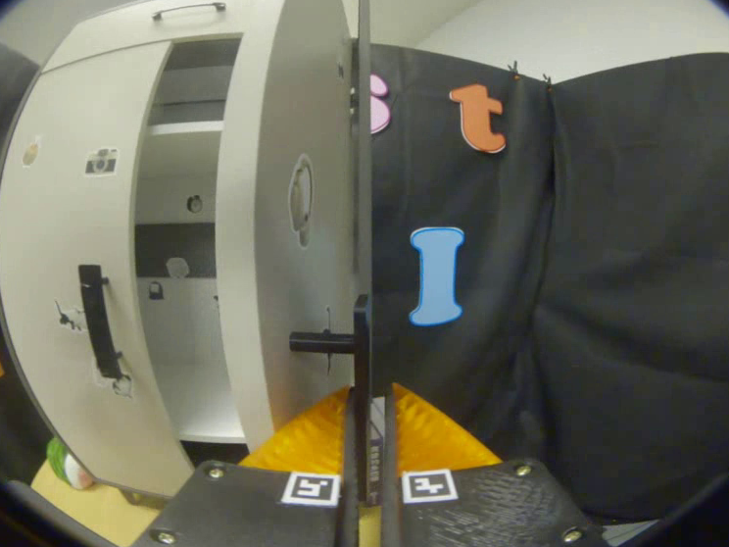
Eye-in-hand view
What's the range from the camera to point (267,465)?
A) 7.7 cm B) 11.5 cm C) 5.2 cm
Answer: A) 7.7 cm
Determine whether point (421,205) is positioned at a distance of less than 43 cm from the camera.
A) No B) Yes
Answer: B) Yes
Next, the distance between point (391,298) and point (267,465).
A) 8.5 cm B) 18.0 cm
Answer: B) 18.0 cm
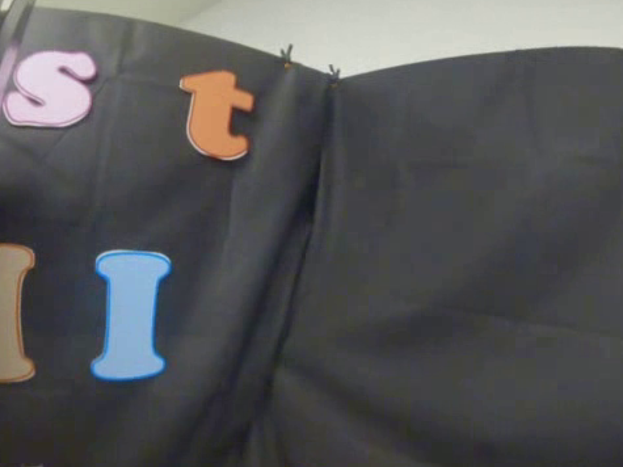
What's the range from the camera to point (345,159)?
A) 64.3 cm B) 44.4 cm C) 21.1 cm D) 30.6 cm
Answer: D) 30.6 cm
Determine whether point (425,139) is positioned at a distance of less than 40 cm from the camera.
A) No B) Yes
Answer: B) Yes
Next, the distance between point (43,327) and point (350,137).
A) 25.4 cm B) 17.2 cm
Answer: A) 25.4 cm
